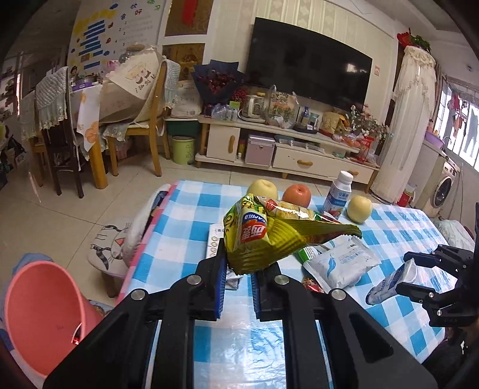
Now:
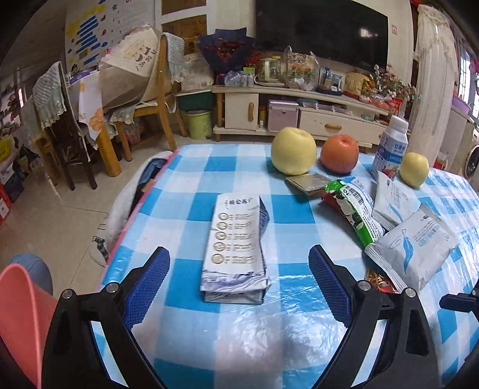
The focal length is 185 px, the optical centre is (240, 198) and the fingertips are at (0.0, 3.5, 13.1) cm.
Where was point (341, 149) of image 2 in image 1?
[296, 196]
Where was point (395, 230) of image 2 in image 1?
[326, 253]
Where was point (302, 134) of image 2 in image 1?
[268, 185]
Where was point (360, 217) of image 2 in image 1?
[301, 244]
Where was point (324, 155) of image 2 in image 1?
[283, 199]
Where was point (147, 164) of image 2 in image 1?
[156, 195]
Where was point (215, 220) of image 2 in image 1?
[209, 241]
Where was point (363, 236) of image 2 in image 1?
[302, 256]
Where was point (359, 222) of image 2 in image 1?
[300, 247]
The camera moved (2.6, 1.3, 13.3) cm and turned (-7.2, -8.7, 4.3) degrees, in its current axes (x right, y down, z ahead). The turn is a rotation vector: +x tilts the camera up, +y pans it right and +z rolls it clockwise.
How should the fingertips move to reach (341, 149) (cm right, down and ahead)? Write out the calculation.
Same point in image 1: (296, 196)
Lens distortion: too large to triangulate
Depth: about 27.6 cm
Right of the camera: about 17.3 cm
Down from the camera: about -8.4 cm
Offset = (right, down, depth) - fingertips = (17.3, -8.4, 27.6) - (0.0, 3.5, 13.1) = (17.3, -11.9, 14.5) cm
Between the fingers? no
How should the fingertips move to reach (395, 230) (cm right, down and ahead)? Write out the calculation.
Same point in image 1: (326, 253)
Lens distortion: too large to triangulate
Depth: about 16.2 cm
Right of the camera: about 18.8 cm
Down from the camera: about 4.0 cm
Offset = (right, down, depth) - fingertips = (18.8, 4.0, 16.2) - (0.0, 3.5, 13.1) = (18.8, 0.5, 3.1) cm
Between the fingers? no
